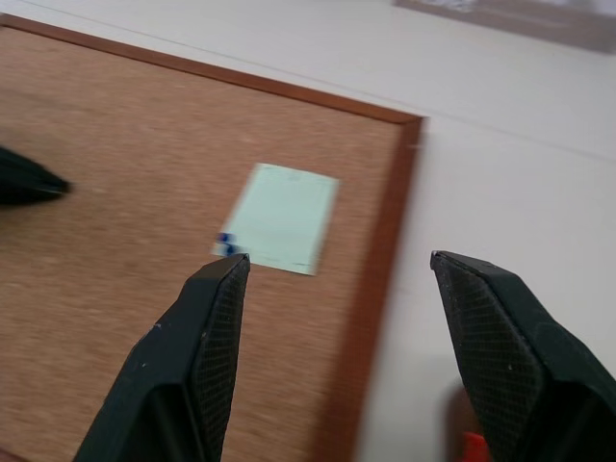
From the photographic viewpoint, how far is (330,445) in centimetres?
13.9

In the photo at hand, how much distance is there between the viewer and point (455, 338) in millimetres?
93

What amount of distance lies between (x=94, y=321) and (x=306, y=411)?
98 mm

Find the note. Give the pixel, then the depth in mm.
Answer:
[283, 218], 211 mm

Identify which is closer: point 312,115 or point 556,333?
point 556,333

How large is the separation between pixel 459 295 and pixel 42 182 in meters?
0.210

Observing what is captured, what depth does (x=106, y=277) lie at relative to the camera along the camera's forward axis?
0.579 ft

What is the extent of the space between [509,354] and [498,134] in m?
0.283

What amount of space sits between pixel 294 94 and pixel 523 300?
25.7cm

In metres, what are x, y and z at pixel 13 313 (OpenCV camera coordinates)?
(-0.126, 0.036, 0.162)

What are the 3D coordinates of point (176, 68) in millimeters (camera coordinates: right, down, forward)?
(-103, -133, 306)

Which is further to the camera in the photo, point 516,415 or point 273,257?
point 273,257

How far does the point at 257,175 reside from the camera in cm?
23.2

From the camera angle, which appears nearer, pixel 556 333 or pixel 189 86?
pixel 556 333

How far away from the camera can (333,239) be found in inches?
8.01

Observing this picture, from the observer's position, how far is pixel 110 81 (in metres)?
0.287

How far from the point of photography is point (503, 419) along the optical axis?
6.9cm

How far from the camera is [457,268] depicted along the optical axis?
92mm
